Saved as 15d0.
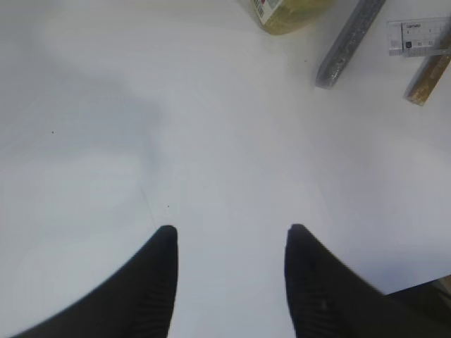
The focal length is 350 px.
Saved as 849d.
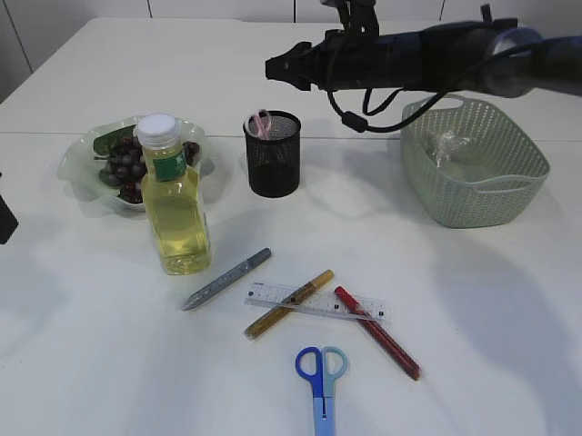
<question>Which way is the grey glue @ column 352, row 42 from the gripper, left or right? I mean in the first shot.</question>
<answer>Right</answer>
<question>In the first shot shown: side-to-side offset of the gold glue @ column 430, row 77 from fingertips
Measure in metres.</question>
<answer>0.178 meters right</answer>
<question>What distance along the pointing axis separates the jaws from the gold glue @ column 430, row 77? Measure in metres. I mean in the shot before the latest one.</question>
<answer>Approx. 0.215 meters</answer>
